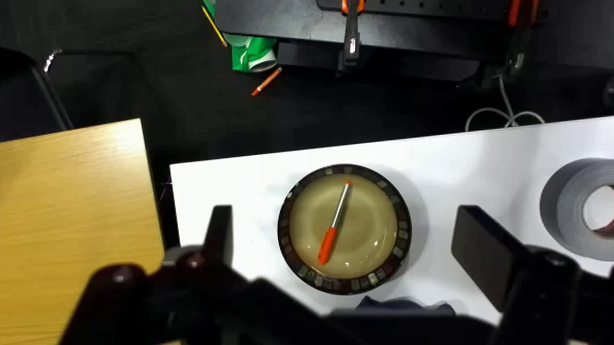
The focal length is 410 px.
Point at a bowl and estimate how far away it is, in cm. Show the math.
Location: (371, 222)
Edges: (278, 229), (411, 229)
Size in pixels = 411 - 278 = 133 px
Physical size ~ 19.9 cm
Depth = focal length * physical size / size in pixels = 410 * 19.9 / 133 = 61.3 cm
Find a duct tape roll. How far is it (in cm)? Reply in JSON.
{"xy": [572, 212], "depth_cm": 58.2}
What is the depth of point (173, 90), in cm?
136.8
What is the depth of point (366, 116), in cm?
131.4
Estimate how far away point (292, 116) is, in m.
1.334
